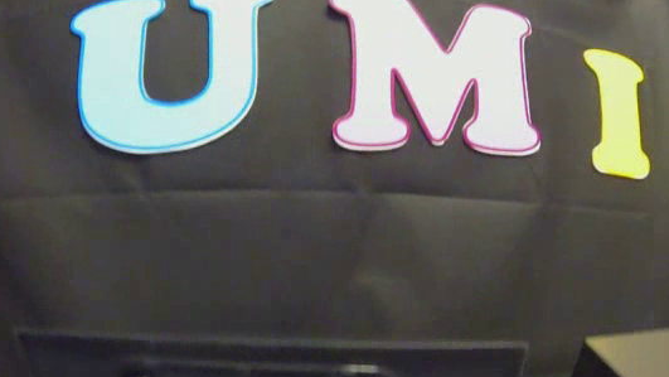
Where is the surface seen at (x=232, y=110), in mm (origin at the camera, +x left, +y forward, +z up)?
(140, 562, 130)

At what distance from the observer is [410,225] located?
61.6 cm

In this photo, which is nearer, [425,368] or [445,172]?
[425,368]

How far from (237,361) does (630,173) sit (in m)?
0.81

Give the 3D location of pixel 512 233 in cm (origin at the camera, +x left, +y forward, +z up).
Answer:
(-29.8, 64.5, -7.6)

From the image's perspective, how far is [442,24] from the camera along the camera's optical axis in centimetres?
60.9

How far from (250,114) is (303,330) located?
0.38 m

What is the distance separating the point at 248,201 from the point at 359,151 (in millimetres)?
177

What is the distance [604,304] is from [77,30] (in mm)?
1097

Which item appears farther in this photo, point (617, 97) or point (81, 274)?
point (617, 97)

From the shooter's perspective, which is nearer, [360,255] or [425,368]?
[425,368]

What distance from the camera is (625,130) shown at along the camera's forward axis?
671 mm

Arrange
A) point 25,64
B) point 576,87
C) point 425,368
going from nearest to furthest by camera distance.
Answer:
point 425,368
point 25,64
point 576,87

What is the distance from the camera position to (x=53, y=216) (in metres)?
0.52

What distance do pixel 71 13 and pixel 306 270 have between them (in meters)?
0.62

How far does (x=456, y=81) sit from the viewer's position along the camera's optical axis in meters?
0.62

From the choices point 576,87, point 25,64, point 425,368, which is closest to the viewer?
point 425,368

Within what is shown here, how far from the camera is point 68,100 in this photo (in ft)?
1.70

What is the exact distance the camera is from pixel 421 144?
0.61m

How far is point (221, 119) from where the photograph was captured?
22.04 inches

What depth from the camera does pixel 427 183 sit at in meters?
0.62

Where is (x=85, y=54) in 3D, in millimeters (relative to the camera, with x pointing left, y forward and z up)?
(367, 516, 256)

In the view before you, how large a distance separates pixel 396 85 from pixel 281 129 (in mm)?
186
